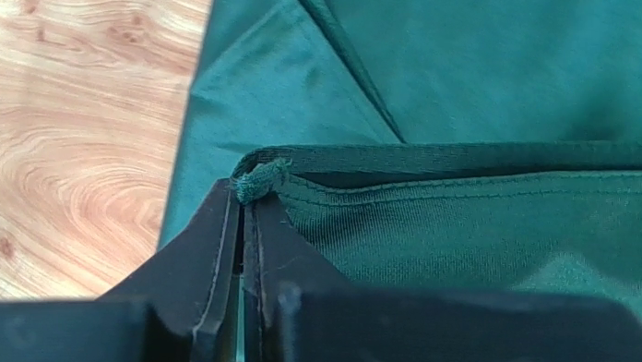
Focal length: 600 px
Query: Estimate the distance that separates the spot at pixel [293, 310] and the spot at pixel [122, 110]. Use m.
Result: 0.319 m
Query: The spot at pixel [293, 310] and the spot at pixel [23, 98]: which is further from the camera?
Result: The spot at pixel [23, 98]
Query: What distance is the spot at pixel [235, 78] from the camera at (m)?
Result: 0.296 m
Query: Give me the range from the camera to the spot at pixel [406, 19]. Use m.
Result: 0.267 m
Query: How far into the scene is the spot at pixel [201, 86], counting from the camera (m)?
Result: 0.304 m
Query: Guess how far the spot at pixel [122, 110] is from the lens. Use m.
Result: 0.330 m
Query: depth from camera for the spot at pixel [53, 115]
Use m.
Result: 0.351 m
